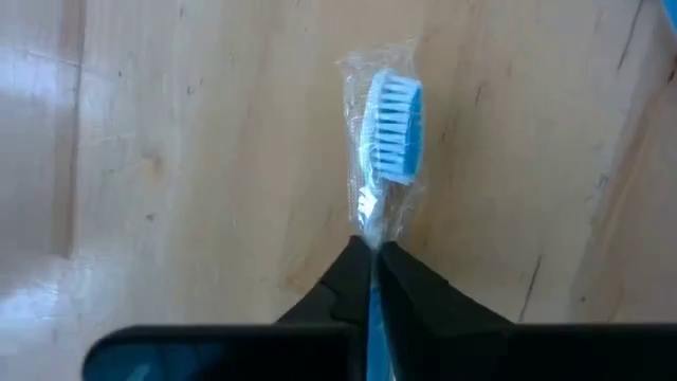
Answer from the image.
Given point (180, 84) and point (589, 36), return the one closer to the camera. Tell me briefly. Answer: Point (589, 36).
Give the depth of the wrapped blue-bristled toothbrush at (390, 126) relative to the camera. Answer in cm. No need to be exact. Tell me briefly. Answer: 9 centimeters from the camera.
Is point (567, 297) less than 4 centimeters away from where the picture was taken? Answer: no
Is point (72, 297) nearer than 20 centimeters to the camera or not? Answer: yes
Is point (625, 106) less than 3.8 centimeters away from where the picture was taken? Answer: no
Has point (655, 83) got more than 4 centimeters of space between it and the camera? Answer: yes
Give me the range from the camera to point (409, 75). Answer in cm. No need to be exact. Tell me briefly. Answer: 9 centimeters or so.
